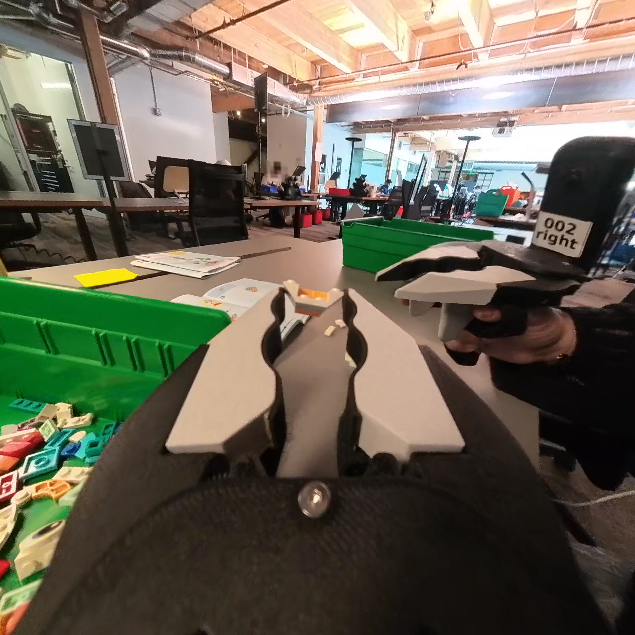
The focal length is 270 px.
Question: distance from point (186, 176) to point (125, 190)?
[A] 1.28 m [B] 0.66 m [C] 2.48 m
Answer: [C] 2.48 m

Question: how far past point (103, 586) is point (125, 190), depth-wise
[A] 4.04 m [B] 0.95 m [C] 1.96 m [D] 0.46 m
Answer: [A] 4.04 m

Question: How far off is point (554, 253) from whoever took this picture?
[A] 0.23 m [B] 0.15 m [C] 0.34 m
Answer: [A] 0.23 m

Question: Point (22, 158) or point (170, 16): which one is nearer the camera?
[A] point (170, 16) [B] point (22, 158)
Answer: [A] point (170, 16)

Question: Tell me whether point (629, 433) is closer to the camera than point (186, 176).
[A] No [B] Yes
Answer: [B] Yes

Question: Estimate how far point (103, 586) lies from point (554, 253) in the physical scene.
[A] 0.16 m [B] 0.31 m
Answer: [B] 0.31 m

